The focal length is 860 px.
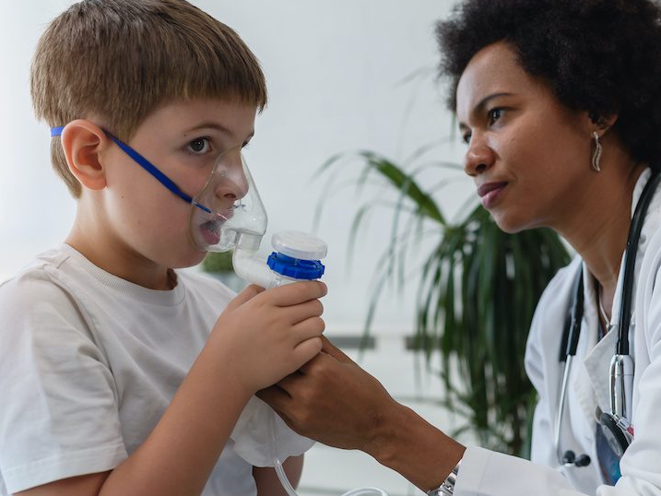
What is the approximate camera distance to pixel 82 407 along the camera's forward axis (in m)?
0.89

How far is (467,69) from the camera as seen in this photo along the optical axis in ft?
4.85

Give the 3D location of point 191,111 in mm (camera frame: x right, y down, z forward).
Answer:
(-162, -160, 1035)

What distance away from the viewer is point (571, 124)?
1.38 meters

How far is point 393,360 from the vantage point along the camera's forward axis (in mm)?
2745

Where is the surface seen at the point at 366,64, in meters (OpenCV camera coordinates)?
(0.13, -0.63, 2.97)

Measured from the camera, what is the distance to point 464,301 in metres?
2.00

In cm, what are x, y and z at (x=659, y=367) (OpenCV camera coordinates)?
(42, 15, 105)

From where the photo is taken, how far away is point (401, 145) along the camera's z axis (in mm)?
2885

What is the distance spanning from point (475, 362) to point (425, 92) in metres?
1.14

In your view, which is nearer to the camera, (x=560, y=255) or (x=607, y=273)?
(x=607, y=273)

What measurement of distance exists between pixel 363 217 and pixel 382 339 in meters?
0.44

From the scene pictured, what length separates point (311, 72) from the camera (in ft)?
10.2

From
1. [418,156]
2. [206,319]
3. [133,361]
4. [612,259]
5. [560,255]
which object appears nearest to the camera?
[133,361]

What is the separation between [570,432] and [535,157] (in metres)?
0.50

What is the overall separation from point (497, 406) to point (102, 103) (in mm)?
1302

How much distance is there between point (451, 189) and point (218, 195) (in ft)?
5.84

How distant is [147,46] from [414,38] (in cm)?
194

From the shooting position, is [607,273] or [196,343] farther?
[607,273]

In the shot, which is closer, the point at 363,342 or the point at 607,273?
the point at 607,273

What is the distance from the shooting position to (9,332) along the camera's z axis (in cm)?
92

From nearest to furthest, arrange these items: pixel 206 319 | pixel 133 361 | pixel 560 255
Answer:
1. pixel 133 361
2. pixel 206 319
3. pixel 560 255

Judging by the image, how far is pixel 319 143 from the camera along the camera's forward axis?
10.1ft
